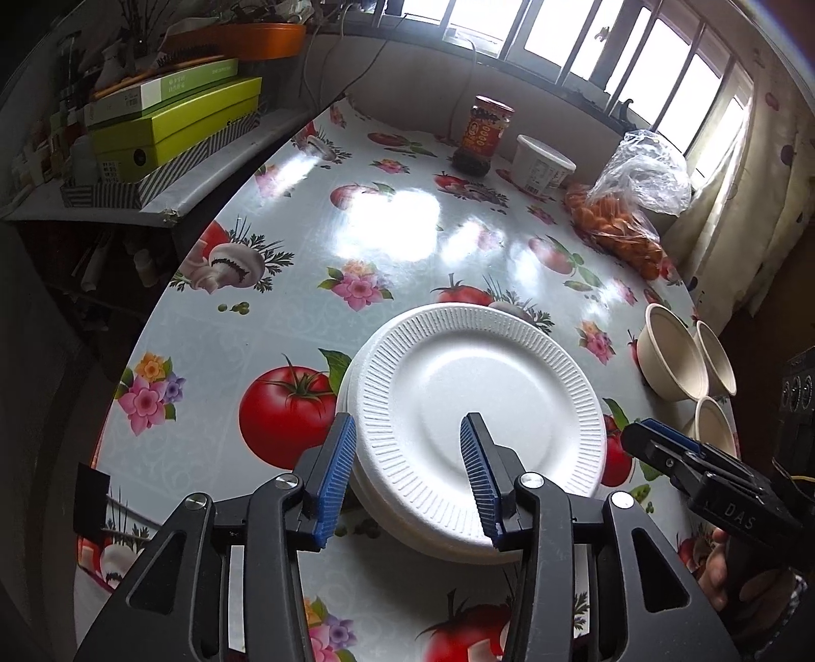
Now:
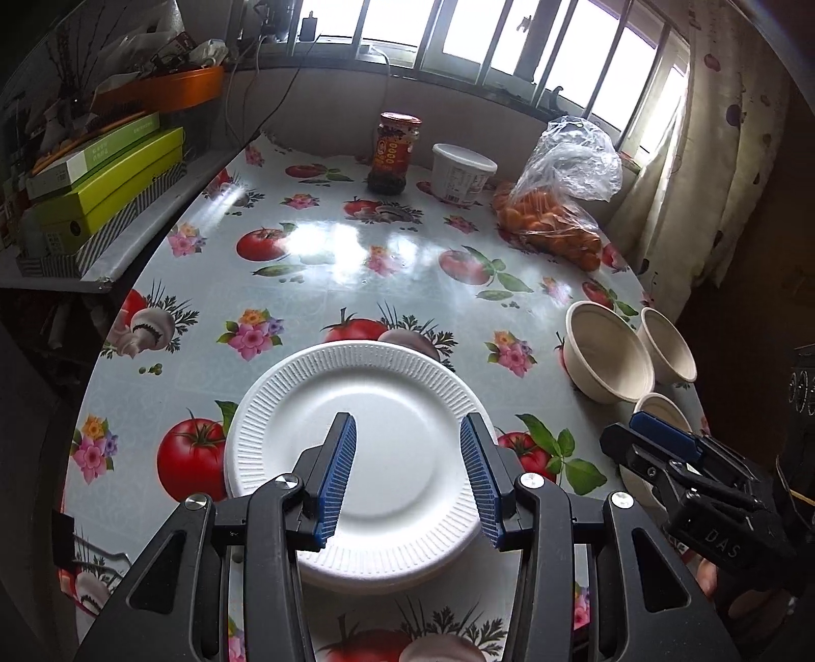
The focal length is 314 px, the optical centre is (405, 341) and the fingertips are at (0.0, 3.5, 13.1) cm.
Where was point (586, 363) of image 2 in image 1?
[663, 359]
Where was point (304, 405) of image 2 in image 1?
[427, 363]
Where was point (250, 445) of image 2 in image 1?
[376, 399]
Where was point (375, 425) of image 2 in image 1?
[497, 390]
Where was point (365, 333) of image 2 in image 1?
[475, 300]
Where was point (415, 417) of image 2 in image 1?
[533, 387]
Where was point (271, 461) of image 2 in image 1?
[397, 419]
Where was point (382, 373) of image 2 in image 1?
[500, 340]
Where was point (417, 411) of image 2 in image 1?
[535, 381]
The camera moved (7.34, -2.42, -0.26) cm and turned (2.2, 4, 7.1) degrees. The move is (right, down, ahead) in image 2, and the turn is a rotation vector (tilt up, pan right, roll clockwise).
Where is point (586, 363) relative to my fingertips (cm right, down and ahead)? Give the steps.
In image 1: (663, 359)
Lens distortion: too large to triangulate
Depth ~ 24.9 cm
Right of the camera ~ 16.4 cm
Down from the camera ~ 2.0 cm
From the fingertips = (right, down, depth) - fingertips = (16.4, 2.0, 24.9) - (0.0, 3.5, 13.1) = (16.4, -1.5, 11.8) cm
Between the fingers? no
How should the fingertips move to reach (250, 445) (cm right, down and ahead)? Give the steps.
In image 1: (376, 399)
Lens distortion: too large to triangulate
Depth ~ 17.2 cm
Right of the camera ~ -9.7 cm
Down from the camera ~ 6.5 cm
From the fingertips = (right, down, depth) - fingertips = (-9.7, 6.5, 17.2) - (0.0, 3.5, 13.1) = (-9.7, 3.0, 4.1) cm
Between the fingers? no
